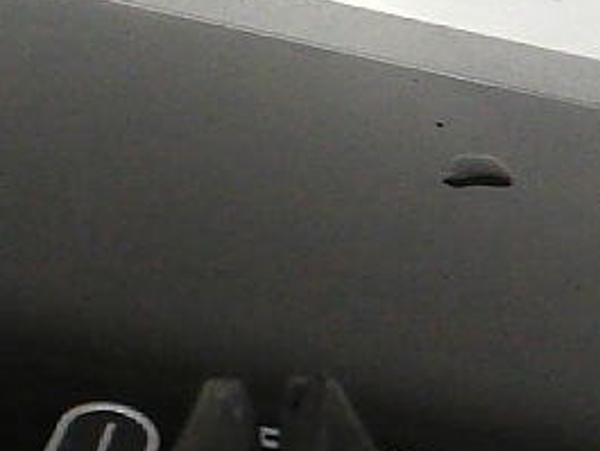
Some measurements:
Pixel (175, 411) appears at a camera distance of 24.7 centimeters.
The direct distance between pixel (284, 427) and pixel (26, 445) works out to 13.5 centimeters.
Looking through the camera, pixel (26, 445) is about 22.7 centimeters away.
Along the camera's viewing axis, pixel (284, 427) is 10.5 centimeters out.
The camera sees pixel (227, 400) at a depth of 10.7 centimeters.
